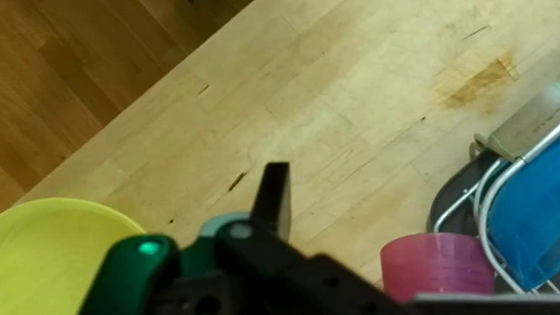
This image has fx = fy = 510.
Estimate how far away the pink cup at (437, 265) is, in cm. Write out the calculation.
Physical span ≈ 6.8 cm
Endpoints: (382, 270), (487, 261)
Span in the image = √((487 − 382)² + (270 − 261)²) = 105 px
Distance = focal length × physical span ÷ span in the image = 510 × 6.8 ÷ 105 = 33.0 cm
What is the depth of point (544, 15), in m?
0.419
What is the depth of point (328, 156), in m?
0.437
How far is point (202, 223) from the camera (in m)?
0.444
